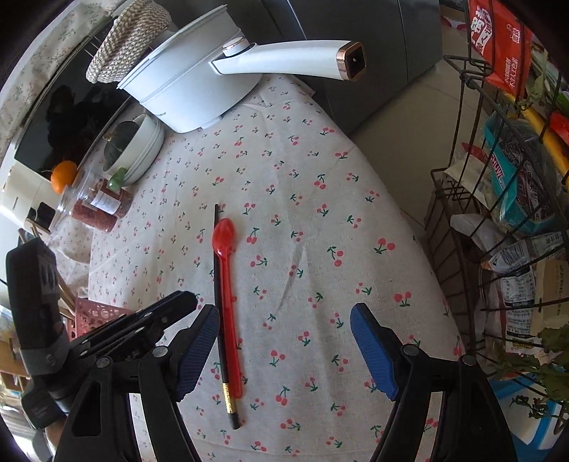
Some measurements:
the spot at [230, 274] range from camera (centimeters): 21.5
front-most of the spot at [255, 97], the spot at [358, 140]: spot at [255, 97]
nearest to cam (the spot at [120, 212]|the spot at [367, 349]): spot at [367, 349]
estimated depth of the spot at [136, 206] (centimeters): 34.2
